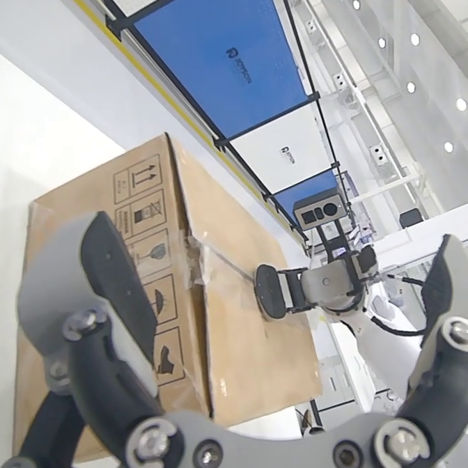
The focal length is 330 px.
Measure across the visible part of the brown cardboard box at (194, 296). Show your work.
Actual size ≈ 30.3 cm
Edges: (81, 176), (295, 403)
Size in pixels = √((295 − 81)² + (403 − 176)²) = 312 px
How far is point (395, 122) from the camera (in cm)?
684.3
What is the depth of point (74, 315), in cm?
7.3
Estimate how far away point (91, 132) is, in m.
0.46
